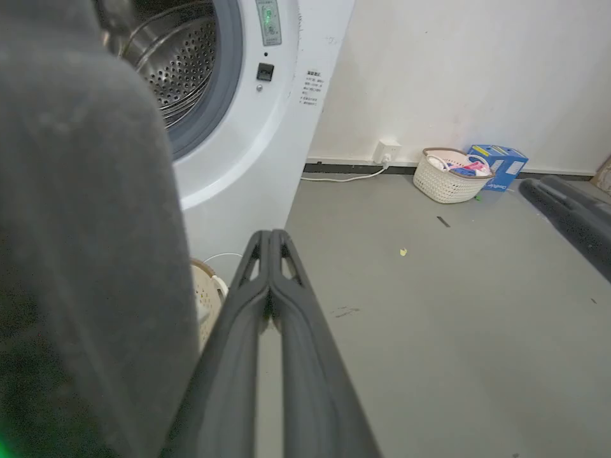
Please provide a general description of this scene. The image shows a room with a grey floor and a pale wall, with a white front-loading washing machine standing open at the left. A small basket of items and a box rest against the far wall near a plugged-in cable. Dark gripper fingers extend into the foreground, and a few bits of debris lie on the floor.
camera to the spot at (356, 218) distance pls 110.5 cm.
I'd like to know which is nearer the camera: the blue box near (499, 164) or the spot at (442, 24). The spot at (442, 24).
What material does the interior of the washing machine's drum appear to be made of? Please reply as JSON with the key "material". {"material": "metal"}
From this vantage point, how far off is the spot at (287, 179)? 53.3 cm.
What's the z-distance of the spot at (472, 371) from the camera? 75.1 cm.
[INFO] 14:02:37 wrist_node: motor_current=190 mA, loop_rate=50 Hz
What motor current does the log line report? The log line reports a motor current of 190 mA.
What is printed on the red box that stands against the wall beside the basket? The box beside the basket is blue rather than red, and its print includes white areas.
